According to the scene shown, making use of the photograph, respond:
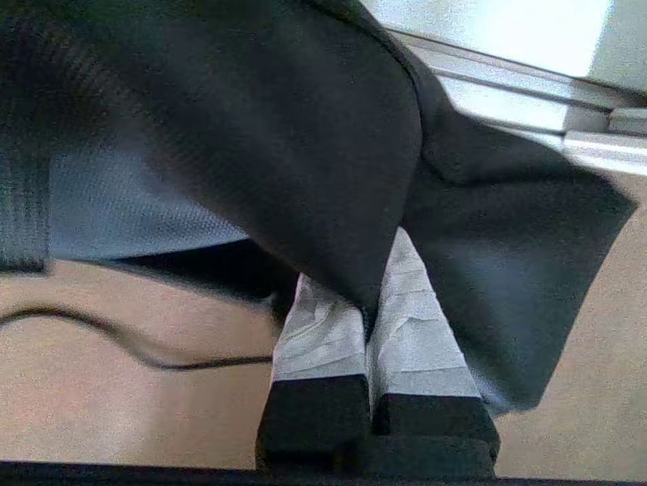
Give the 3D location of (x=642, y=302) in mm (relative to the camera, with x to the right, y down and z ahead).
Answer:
(668, 125, 911)

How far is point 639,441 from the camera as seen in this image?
1048 mm

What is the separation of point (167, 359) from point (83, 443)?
0.142m

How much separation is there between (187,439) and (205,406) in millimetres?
52

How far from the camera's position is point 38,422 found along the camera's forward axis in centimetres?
49.3

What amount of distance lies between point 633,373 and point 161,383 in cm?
99.4

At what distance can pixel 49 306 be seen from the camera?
47.0 centimetres

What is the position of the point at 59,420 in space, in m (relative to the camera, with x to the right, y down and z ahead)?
(-0.311, 0.209, 0.502)

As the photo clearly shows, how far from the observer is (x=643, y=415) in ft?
3.364

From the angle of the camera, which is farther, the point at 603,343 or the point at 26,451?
the point at 603,343

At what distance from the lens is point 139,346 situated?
52.0 cm

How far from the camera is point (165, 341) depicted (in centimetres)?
53.1

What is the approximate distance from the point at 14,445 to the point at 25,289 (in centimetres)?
19.0

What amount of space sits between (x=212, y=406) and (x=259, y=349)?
98mm

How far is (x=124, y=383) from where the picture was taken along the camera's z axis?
52.2cm

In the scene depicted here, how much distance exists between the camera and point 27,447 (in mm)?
495

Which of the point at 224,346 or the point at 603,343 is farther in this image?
the point at 603,343

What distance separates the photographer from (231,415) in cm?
59.2

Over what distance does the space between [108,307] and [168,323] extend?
0.235ft

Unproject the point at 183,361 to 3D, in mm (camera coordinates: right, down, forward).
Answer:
(-176, 150, 546)
